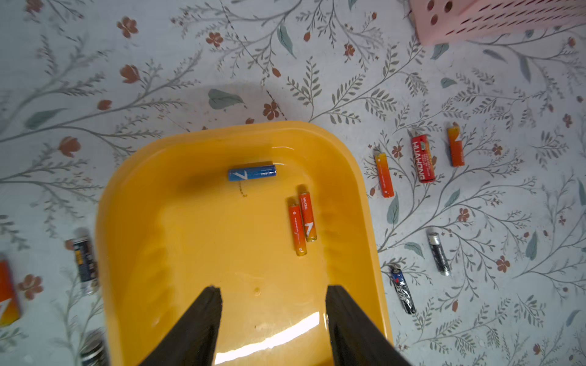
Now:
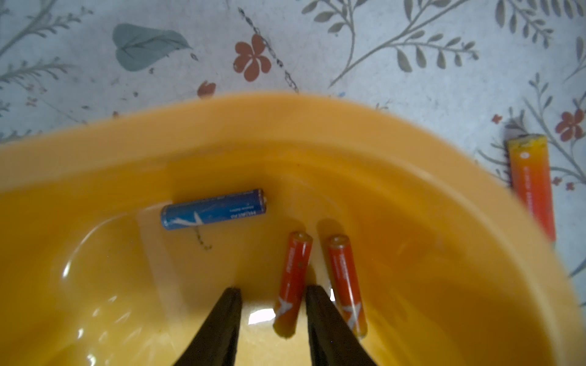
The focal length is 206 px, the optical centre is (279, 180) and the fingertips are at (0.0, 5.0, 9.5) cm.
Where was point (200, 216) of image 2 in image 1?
[247, 173]
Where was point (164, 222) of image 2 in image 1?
[229, 174]
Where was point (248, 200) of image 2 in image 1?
[271, 168]
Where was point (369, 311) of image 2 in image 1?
[318, 229]
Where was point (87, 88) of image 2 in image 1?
[191, 114]
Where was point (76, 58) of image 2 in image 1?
[188, 100]
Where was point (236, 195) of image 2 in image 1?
[263, 166]
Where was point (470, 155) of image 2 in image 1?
[361, 160]
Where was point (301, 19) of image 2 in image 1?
[292, 98]
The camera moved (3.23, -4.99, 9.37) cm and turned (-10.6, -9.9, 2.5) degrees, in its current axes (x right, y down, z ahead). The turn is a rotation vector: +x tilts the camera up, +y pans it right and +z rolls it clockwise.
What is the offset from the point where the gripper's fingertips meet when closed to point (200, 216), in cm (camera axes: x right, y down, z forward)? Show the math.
In image 1: (247, 173)
Lens distortion: small
Without the rotation = (247, 173) rotated by (10.6, 9.9, -2.5) degrees = (281, 135)
Parallax in x = 281 − 200 = 81 px
Pixels from centre = 281 − 279 = 2 px
Depth = (focal length × move right − pixels from centre × move ahead) ÷ parallax = (206 × 3.23 − 2 × 9.37) ÷ 81 = (665.38 − 18.74) ÷ 81 = 646.64 ÷ 81 = 8.0 cm
Right of the camera = (x − centre x) × depth ÷ focal length = (200 − 279) × 8.0 ÷ 206 = -3.1 cm
Down from the camera = (y − centre y) × depth ÷ focal length = (216 − 180) × 8.0 ÷ 206 = 1.4 cm
Offset = (right, down, depth) − fingertips = (-3.1, 1.4, 8.0) − (0.0, 5.0, 9.5) = (-3.1, -3.6, -1.5) cm
Between the fingers? no
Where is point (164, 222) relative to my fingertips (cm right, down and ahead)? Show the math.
In image 1: (229, 174)
Lens distortion: small
Without the rotation = (229, 174) rotated by (10.6, 9.9, -2.5) degrees = (264, 137)
Parallax in x = 264 − 164 = 100 px
Pixels from centre = 264 − 279 = -15 px
Depth = (focal length × move right − pixels from centre × move ahead) ÷ parallax = (206 × 3.23 − (-15) × 9.37) ÷ 100 = (665.38 − (-140.55)) ÷ 100 = 805.93 ÷ 100 = 8.1 cm
Right of the camera = (x − centre x) × depth ÷ focal length = (164 − 279) × 8.1 ÷ 206 = -4.5 cm
Down from the camera = (y − centre y) × depth ÷ focal length = (222 − 180) × 8.1 ÷ 206 = 1.7 cm
Offset = (right, down, depth) − fingertips = (-4.5, 1.7, 8.1) − (0.0, 5.0, 9.5) = (-4.5, -3.3, -1.4) cm
Between the fingers? no
